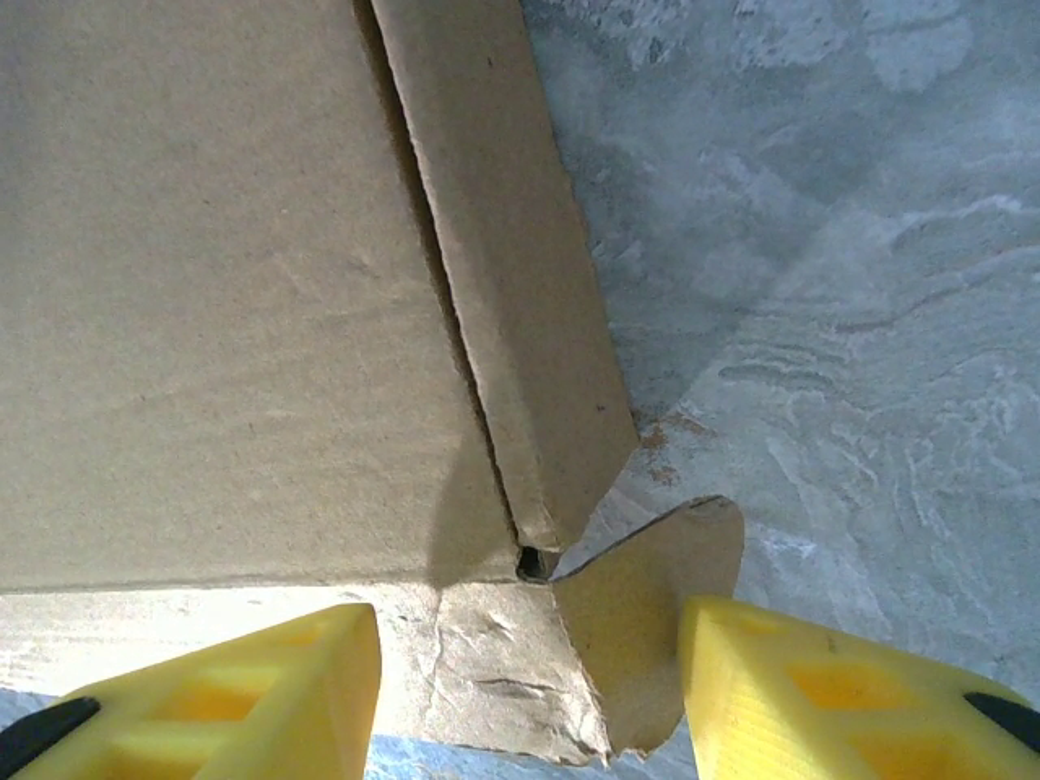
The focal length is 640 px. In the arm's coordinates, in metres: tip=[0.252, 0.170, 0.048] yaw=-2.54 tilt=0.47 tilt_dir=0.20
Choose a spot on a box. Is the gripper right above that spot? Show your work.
Box: at (212, 293)
Spot straight below the gripper: (529, 630)
Gap right in the image ~ -0.045 m
Gap up in the image ~ 0.049 m
Image right, in the arm's axes = (cos(yaw), sin(yaw)) = (cos(-2.54), sin(-2.54)) = (-0.824, -0.566)
Image up, in the arm's axes = (-sin(yaw), cos(yaw)) = (0.566, -0.824)
Move = gap right * image right + gap up * image up = -0.045 * (-0.824, -0.566) + 0.049 * (0.566, -0.824) = (0.065, -0.015) m
Target = tip + move = (0.252, 0.170) + (0.065, -0.015) = (0.317, 0.155) m
Length of the move = sqrt(0.065**2 + (-0.015)**2) = 0.067 m
Lined up (within 0.02 m)? 0.067 >= 0.02, so no
